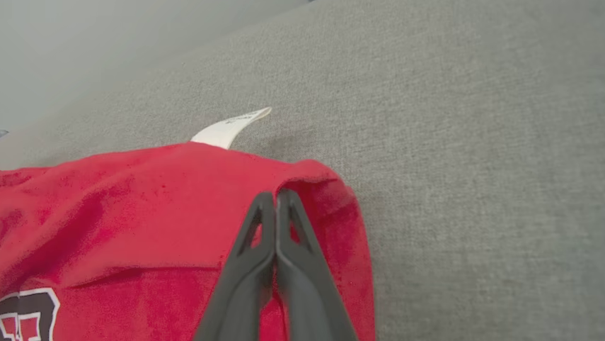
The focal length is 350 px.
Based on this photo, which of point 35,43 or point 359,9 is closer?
point 359,9

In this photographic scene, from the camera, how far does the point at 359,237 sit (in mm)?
146

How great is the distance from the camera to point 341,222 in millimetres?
149

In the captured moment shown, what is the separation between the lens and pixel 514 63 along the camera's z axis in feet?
0.553

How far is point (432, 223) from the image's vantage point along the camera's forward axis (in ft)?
0.466

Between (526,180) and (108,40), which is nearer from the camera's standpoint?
(526,180)

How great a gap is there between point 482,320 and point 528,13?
153 millimetres

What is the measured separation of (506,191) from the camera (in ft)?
0.449

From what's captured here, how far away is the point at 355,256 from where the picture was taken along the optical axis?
14.1 cm

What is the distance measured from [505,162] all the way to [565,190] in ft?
0.071

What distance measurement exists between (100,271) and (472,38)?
0.758ft

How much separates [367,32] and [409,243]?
150 millimetres

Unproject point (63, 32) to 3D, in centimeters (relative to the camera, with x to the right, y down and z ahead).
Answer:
(-43.9, -25.4, 59.8)

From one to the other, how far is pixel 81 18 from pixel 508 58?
678mm

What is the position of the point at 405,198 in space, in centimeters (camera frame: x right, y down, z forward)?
(4.3, 1.2, 15.4)

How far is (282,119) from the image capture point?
0.728 feet

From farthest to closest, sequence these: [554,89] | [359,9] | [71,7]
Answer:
[71,7] > [359,9] > [554,89]

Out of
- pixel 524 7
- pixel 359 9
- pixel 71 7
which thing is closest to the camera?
pixel 524 7

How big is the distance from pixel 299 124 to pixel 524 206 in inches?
4.78

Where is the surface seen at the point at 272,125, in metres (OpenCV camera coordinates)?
(-0.019, -0.029, 0.222)

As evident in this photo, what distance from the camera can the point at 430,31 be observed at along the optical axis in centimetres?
20.7

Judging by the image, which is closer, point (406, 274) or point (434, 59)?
point (406, 274)

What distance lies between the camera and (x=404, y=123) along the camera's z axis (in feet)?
0.582
